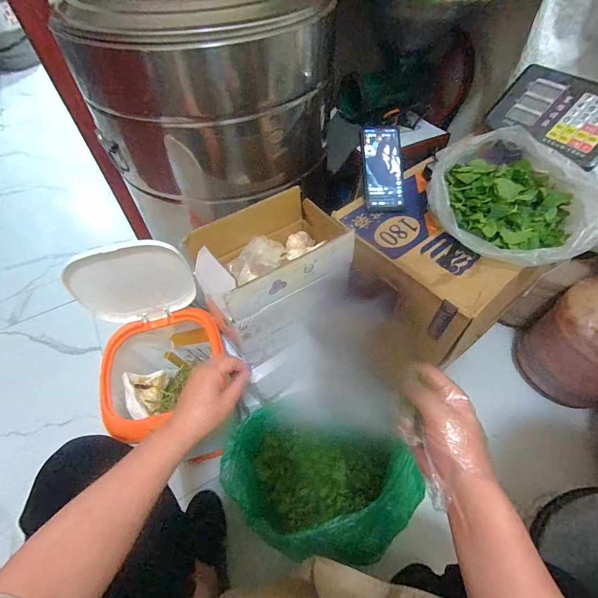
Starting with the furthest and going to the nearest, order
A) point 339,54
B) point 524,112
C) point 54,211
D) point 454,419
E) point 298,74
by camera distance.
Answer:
point 54,211 → point 339,54 → point 524,112 → point 298,74 → point 454,419

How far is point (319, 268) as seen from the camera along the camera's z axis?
22.44 inches

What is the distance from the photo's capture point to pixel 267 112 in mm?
609

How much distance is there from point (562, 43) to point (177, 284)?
894 millimetres

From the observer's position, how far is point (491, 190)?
55.4 cm

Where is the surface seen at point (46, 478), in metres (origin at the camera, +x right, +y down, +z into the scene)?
(-0.346, 0.246, 0.447)

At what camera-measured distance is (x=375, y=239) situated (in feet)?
1.930

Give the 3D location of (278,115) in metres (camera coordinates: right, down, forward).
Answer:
(-0.039, -0.344, 0.618)

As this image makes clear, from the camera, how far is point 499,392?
1042 mm

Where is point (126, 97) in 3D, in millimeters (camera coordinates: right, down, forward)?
(-280, -327, 532)

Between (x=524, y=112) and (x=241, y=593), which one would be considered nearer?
(x=241, y=593)

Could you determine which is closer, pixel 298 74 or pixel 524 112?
pixel 298 74

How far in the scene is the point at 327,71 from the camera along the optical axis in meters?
0.618

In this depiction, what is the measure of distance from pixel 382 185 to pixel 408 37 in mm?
455

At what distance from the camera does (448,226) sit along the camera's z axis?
1.820ft

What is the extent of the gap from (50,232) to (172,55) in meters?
1.870

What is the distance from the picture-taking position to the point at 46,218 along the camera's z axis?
1.867 meters

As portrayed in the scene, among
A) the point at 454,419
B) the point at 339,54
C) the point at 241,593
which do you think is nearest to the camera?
the point at 454,419

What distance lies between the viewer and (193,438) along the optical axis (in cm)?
43.3

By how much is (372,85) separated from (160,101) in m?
0.566

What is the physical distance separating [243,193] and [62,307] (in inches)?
38.62

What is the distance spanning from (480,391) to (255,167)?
0.980 metres

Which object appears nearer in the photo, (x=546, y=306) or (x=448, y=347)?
(x=448, y=347)
